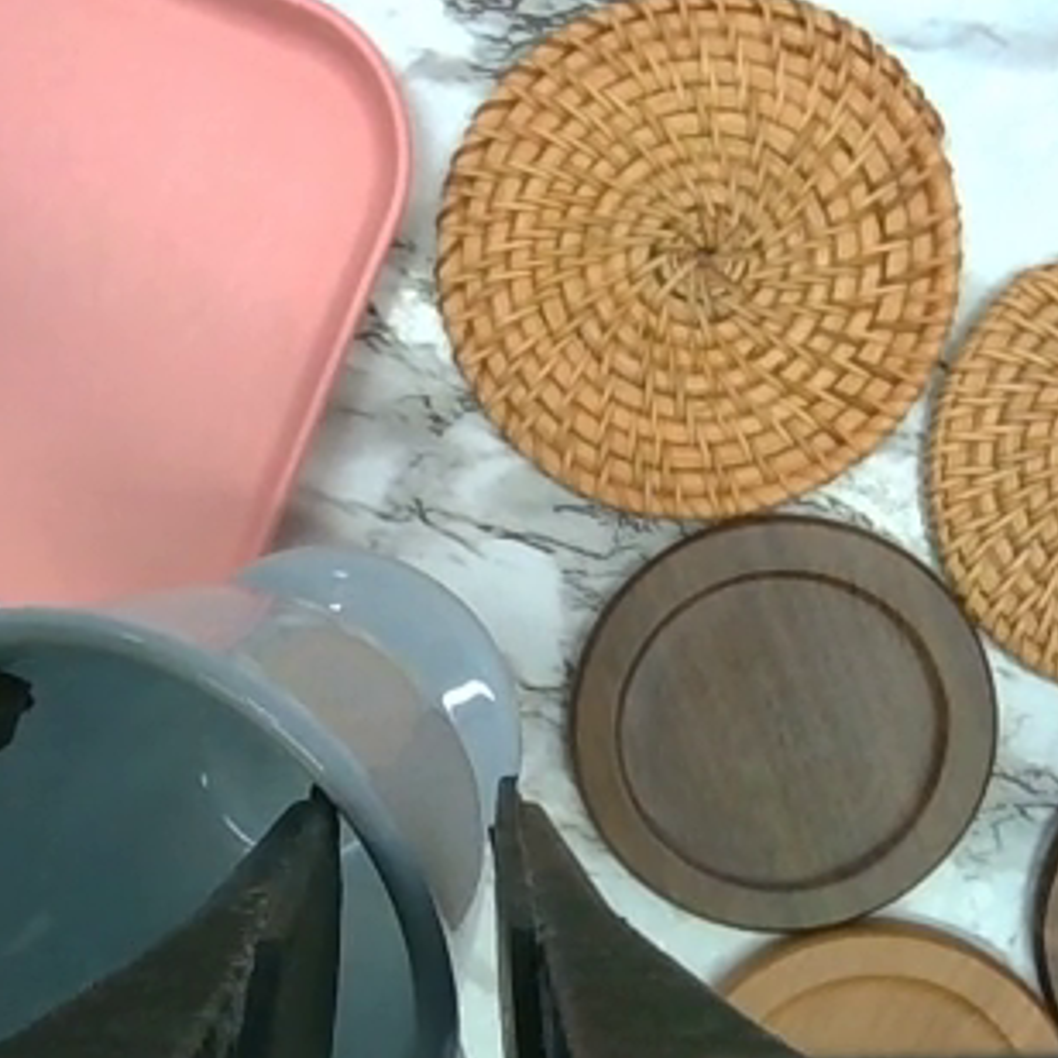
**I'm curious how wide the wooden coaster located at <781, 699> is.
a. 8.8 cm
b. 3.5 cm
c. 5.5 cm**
a

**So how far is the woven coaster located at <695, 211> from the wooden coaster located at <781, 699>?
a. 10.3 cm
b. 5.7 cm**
a

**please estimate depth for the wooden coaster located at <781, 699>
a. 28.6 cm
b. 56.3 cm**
a

